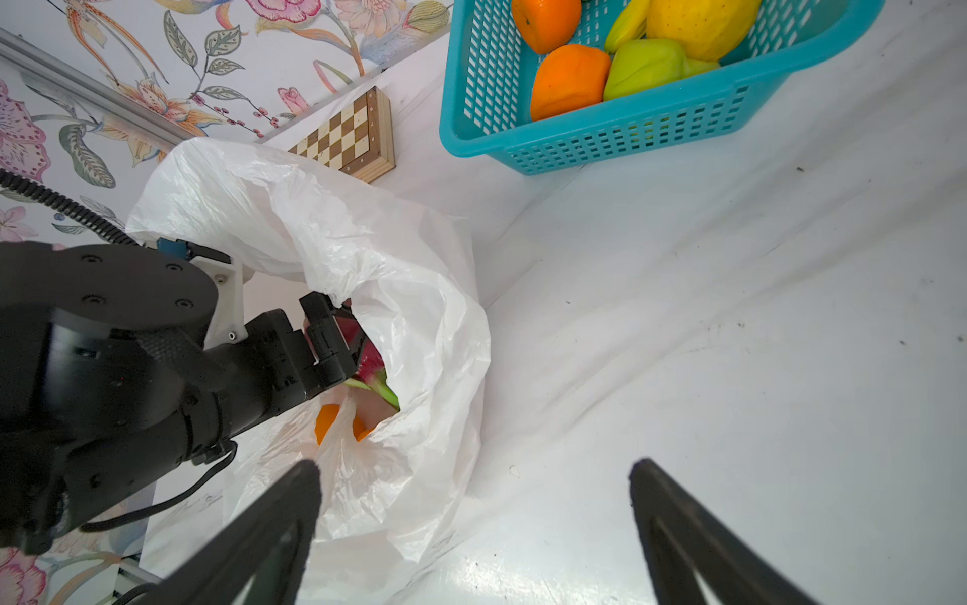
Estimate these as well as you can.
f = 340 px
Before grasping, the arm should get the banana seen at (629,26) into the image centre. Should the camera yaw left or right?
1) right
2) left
1) right
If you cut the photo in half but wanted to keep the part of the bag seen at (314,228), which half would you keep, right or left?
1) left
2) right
1) left
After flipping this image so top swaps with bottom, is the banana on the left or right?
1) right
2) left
1) right
